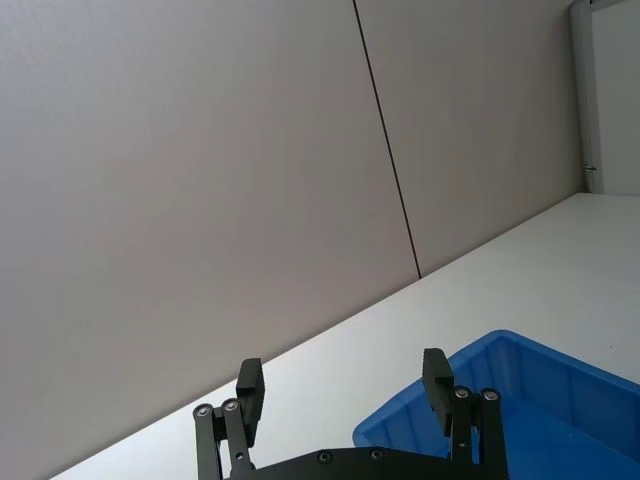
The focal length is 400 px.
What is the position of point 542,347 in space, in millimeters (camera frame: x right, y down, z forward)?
(186, 96, 329)

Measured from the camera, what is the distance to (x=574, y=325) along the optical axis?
448mm

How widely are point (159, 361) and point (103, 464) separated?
12.1 cm

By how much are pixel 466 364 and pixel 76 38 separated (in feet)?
1.64

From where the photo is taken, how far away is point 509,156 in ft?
2.29

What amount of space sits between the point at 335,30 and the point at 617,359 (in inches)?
19.86

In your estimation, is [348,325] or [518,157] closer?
[348,325]

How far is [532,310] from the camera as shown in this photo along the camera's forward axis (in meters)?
0.49

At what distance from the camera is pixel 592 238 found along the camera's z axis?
0.62 meters

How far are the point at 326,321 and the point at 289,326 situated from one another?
0.06 meters

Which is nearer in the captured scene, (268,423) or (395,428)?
(395,428)

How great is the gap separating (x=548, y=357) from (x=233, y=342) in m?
0.37

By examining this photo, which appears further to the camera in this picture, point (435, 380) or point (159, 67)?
point (159, 67)

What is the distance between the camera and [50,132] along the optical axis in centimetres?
40.7

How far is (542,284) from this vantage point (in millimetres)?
541

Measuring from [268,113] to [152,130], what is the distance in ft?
0.47

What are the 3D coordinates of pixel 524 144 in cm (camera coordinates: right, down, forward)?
(36.6, -16.2, 70.7)

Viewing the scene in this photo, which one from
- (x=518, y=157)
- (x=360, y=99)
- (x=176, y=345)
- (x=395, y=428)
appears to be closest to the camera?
(x=395, y=428)

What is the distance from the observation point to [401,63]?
57.8cm

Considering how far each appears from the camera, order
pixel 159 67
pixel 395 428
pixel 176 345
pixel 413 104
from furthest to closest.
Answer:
pixel 413 104
pixel 176 345
pixel 159 67
pixel 395 428

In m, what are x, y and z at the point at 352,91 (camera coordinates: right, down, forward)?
(0.043, -0.200, 0.552)

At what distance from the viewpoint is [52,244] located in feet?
1.38

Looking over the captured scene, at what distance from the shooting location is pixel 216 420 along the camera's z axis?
0.489ft
